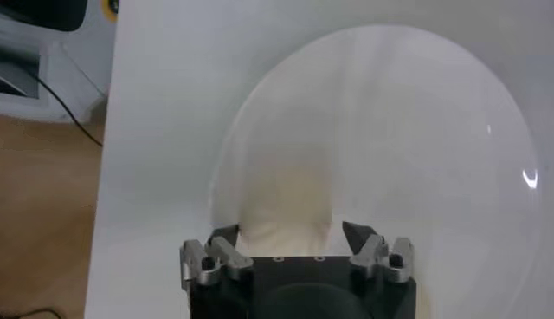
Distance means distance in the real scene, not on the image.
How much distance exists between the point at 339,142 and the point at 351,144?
0.01m

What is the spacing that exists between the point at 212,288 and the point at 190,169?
123 mm

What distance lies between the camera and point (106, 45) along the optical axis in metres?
0.70

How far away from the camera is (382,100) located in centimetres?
25.7

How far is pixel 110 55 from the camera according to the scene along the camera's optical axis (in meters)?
0.71

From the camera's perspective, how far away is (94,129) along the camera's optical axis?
31.81 inches

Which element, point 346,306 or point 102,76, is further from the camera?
point 102,76

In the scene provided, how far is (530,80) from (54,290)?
1184 mm

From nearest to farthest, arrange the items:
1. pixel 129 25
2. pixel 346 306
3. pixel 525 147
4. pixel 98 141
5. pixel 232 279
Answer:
pixel 346 306 → pixel 232 279 → pixel 129 25 → pixel 525 147 → pixel 98 141

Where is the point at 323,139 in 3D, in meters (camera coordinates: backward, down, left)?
(-0.253, -0.023, -0.039)

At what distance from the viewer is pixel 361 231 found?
204mm

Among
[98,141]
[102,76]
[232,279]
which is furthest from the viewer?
[98,141]

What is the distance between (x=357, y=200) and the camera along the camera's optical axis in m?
0.26

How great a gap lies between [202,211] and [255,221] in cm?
4.6

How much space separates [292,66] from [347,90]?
0.178 ft

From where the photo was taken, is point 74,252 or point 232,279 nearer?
point 232,279

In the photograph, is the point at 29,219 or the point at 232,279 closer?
the point at 232,279

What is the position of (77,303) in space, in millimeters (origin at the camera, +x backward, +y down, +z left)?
(-860, 423, 615)

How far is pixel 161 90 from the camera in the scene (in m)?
0.24

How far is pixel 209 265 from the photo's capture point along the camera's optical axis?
0.15 metres

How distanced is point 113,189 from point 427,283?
300 millimetres

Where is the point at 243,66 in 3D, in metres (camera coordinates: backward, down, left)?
(-0.246, -0.085, 0.031)

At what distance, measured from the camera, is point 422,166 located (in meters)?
0.27
